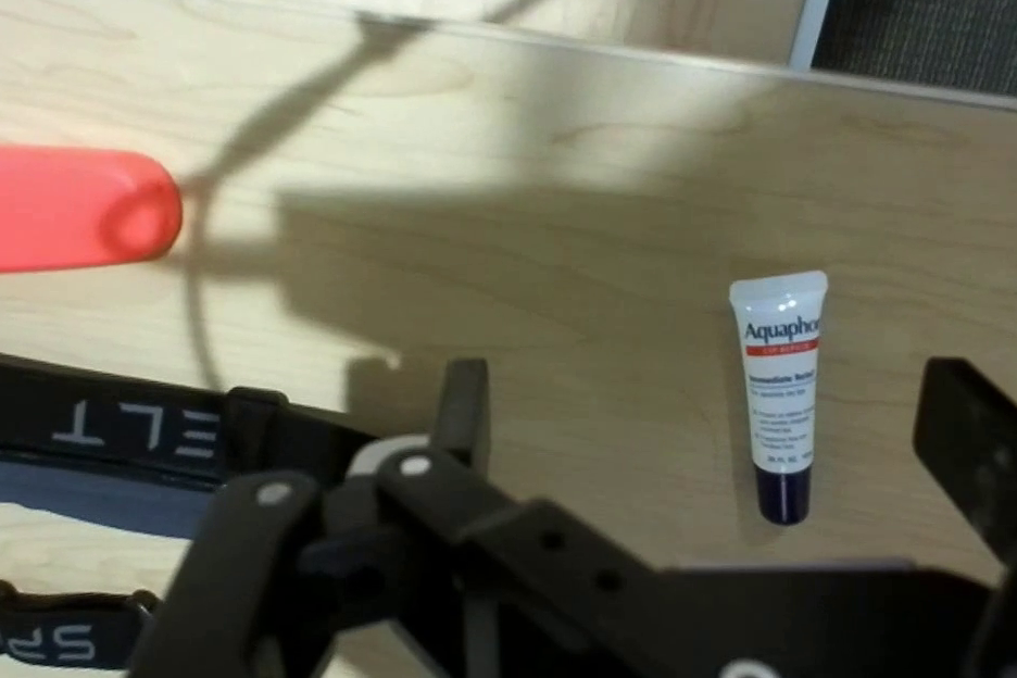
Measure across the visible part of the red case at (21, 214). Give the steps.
True size: about 4.1 cm
Opposite edges: (21, 146), (21, 272)
Size in pixels = 272 - 146 = 126 px
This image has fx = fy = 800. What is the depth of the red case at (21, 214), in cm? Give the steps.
Depth = focal length * true size / size in pixels = 800 * 4.1 / 126 = 26.0 cm
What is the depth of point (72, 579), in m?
0.32
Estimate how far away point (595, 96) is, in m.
0.23
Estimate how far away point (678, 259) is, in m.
0.25
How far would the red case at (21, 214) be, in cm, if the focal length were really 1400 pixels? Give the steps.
Depth = focal length * true size / size in pixels = 1400 * 4.1 / 126 = 45.6 cm
